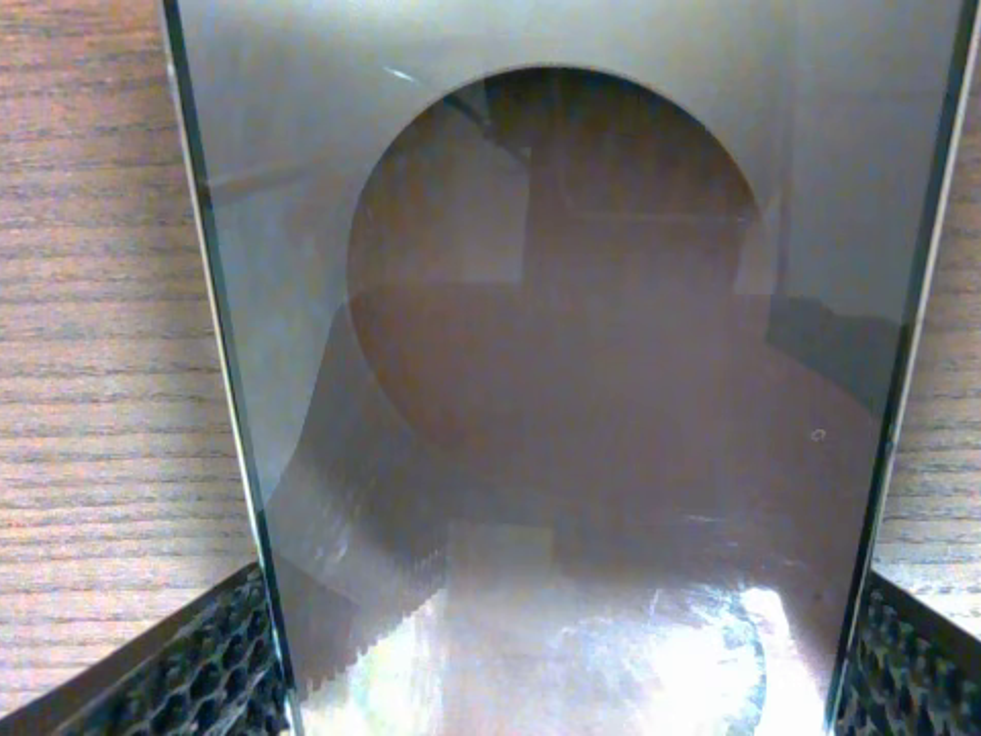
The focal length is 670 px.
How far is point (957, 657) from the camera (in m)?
0.067
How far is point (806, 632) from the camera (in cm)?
8.9
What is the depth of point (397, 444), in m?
0.081
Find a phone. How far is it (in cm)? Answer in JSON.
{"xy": [571, 211], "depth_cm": 7.2}
